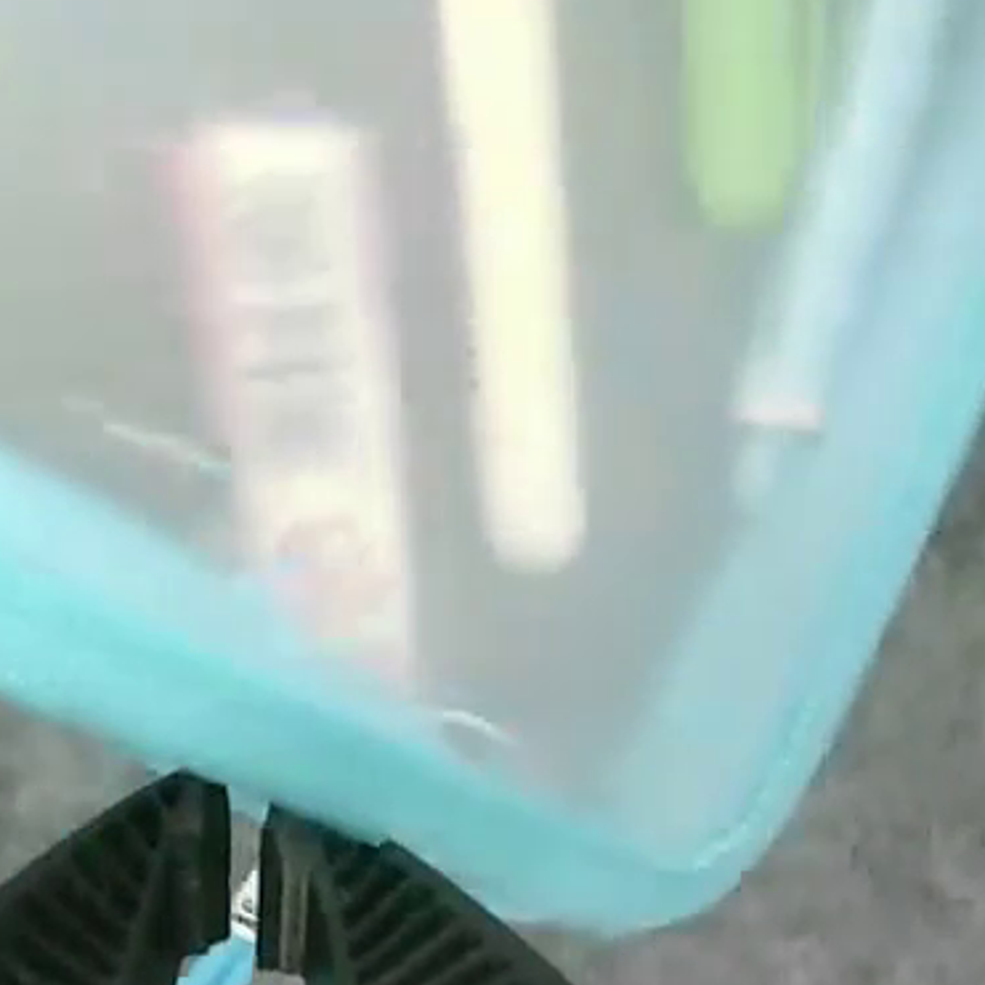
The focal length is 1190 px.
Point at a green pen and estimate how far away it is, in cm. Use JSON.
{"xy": [742, 83], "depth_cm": 17.3}
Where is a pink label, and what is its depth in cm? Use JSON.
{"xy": [293, 354], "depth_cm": 17.9}
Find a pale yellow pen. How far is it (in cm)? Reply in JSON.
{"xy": [511, 272], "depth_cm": 17.8}
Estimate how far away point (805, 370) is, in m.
0.184
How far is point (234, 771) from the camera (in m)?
0.121
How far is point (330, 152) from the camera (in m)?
0.170
